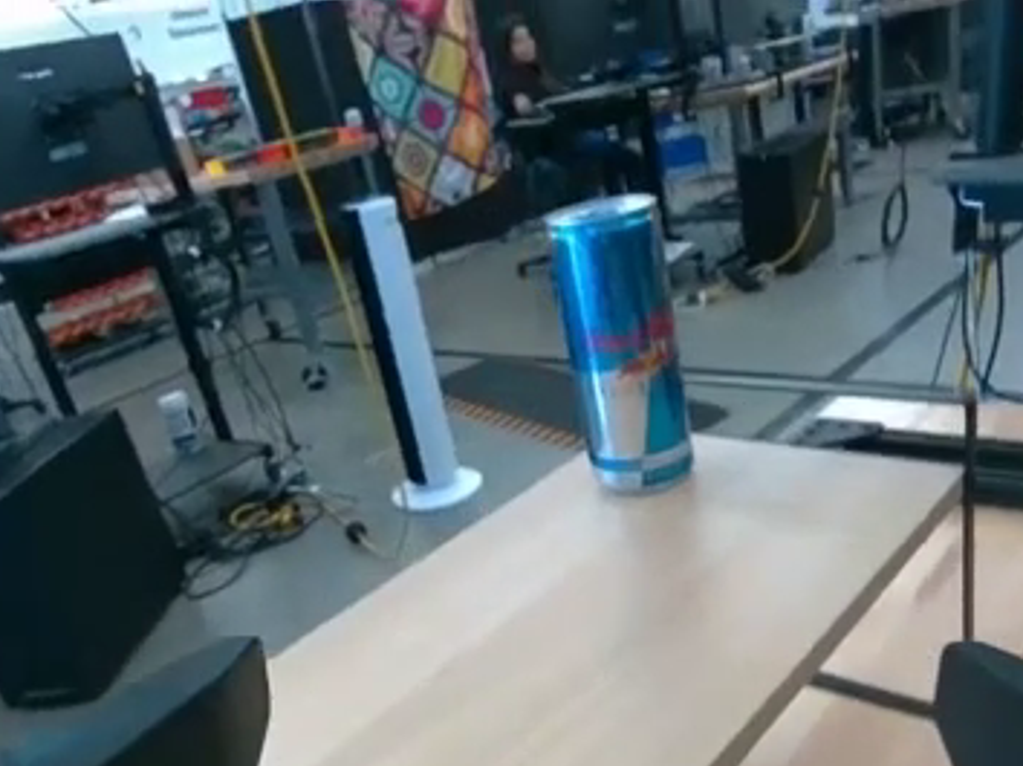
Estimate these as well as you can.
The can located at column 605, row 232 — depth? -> 414 mm
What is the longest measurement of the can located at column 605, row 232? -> 139 mm
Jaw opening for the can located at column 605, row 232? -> 49 mm
